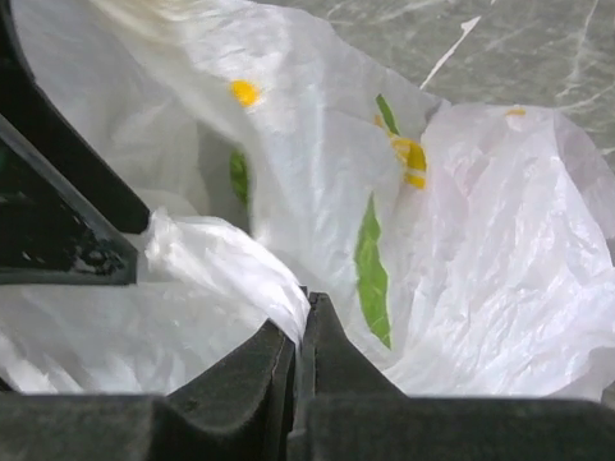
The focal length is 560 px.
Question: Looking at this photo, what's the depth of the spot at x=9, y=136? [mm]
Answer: 154

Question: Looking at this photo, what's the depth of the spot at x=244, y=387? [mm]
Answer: 83

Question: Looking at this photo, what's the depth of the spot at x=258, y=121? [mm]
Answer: 209

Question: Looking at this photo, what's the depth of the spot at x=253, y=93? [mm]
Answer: 213

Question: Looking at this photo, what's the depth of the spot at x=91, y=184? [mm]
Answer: 192

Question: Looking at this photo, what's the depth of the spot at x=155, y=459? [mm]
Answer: 34

